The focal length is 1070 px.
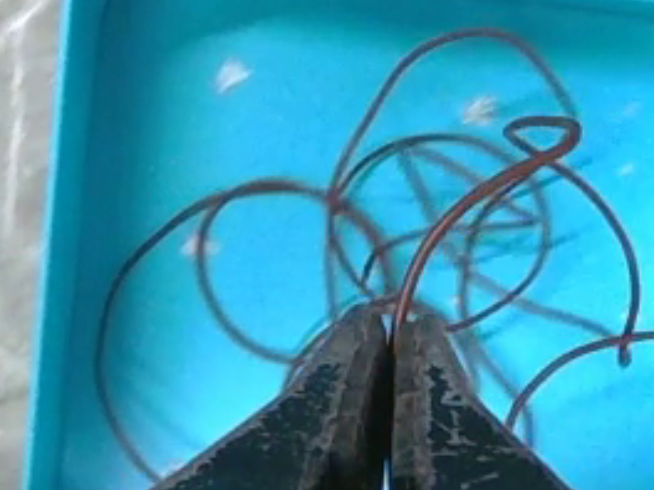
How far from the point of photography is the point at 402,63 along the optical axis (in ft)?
1.01

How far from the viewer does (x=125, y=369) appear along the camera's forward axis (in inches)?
12.53

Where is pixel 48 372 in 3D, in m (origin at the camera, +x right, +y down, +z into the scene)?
(-0.068, 0.031, 0.276)

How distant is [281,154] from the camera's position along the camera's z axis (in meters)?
0.31

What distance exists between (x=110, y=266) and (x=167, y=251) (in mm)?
17

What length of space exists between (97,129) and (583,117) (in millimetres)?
141

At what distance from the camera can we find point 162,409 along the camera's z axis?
1.050ft

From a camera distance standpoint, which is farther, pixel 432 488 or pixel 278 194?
pixel 278 194

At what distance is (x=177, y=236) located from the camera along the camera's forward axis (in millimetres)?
315

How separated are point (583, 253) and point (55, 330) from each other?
15.1cm

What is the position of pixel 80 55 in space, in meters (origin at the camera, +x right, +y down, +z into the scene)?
(-0.062, -0.048, 0.277)

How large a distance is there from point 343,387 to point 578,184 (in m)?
0.22

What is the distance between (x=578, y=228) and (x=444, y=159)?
0.05 meters

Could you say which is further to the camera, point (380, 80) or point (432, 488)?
point (380, 80)

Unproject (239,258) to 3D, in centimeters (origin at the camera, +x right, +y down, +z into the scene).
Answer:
(-2.5, 0.4, 31.6)

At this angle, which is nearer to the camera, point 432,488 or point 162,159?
point 432,488

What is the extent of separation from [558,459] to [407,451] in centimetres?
24.3

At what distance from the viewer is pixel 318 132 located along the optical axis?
0.31 meters

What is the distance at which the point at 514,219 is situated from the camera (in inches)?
12.44

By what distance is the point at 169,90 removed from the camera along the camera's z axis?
0.31m

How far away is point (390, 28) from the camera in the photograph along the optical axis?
12.17 inches
